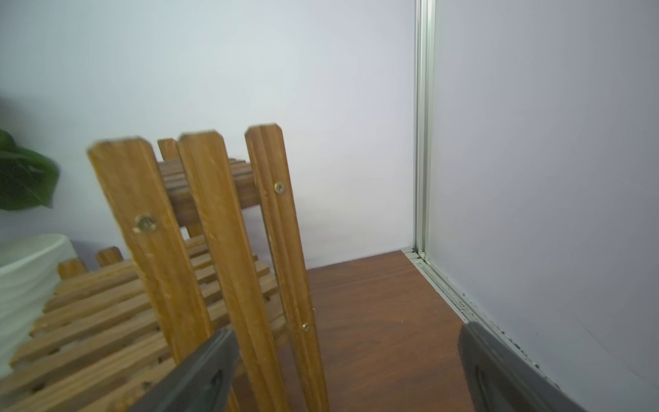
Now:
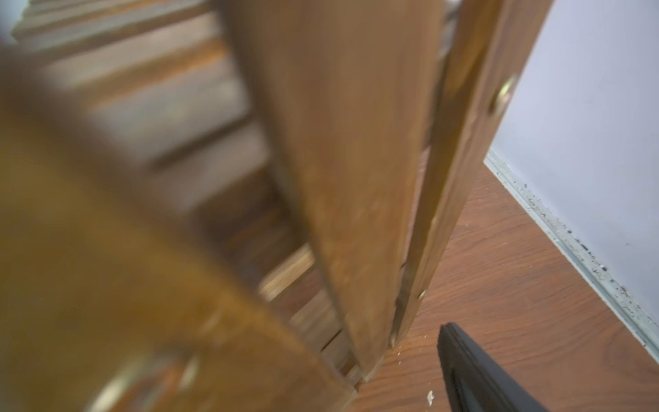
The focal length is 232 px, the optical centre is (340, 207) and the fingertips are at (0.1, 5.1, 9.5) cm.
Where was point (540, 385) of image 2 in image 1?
out of view
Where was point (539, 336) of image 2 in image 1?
out of view
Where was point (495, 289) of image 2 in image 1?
[421, 377]
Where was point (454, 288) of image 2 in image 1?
[385, 376]
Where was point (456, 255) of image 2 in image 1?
[389, 347]
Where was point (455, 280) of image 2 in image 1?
[386, 369]
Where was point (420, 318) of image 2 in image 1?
[349, 406]
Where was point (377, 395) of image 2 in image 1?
out of view
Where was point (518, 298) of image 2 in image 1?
[441, 385]
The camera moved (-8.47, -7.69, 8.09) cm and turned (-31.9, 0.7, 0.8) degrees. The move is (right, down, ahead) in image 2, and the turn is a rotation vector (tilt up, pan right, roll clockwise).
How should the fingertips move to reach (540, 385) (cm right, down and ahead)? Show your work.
Match in image 1: out of view, so can't triangulate
Estimated depth ~ 21.7 cm
Right of the camera ~ 18.7 cm
Down from the camera ~ 15.6 cm
Offset = (right, down, depth) - fingertips = (18.7, 15.6, 21.7) - (0.1, 5.1, 9.5) = (18.6, 10.5, 12.2) cm
Would closing now pinch that exact spot? no
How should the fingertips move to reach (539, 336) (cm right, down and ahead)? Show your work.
Match in image 1: out of view, so can't triangulate
Estimated depth ~ 24.0 cm
Right of the camera ~ 20.6 cm
Down from the camera ~ 12.6 cm
Offset = (right, down, depth) - fingertips = (20.6, 12.6, 24.0) - (0.1, 5.1, 9.5) = (20.5, 7.5, 14.5) cm
Would closing now pinch that exact spot? no
